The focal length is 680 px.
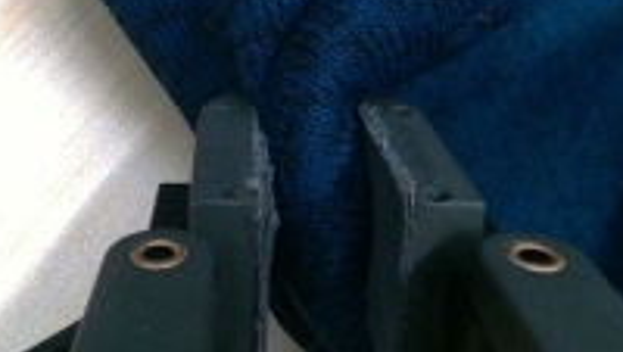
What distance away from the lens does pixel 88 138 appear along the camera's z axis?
0.422 ft

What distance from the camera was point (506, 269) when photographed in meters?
0.071

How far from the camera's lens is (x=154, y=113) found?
133mm

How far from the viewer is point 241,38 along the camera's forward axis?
0.098m

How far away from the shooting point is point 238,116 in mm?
94

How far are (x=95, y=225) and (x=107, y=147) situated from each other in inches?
0.61

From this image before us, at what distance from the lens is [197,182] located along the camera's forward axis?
80 mm

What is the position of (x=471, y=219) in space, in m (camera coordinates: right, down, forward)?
(0.018, 0.005, 0.079)

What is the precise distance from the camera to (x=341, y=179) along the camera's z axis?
3.73 inches

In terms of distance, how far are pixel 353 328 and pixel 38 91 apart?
7.9 centimetres

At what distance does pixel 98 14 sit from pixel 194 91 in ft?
0.144

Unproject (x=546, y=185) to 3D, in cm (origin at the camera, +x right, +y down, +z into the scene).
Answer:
(4.0, 0.1, 12.2)

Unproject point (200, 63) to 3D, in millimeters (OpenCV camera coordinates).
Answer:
(-18, -18, 108)

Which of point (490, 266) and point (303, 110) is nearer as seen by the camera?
point (490, 266)

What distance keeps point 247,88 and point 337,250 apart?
2.7 centimetres

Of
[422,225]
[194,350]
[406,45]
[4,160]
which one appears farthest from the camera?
[4,160]

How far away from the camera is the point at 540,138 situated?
4.95 inches

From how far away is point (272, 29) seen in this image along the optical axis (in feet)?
0.321

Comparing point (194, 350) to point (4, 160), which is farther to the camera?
point (4, 160)

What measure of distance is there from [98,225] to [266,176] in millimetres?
49

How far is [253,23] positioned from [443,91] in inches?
1.49

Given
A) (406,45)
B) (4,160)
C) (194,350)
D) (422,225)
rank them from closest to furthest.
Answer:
(194,350) → (422,225) → (406,45) → (4,160)
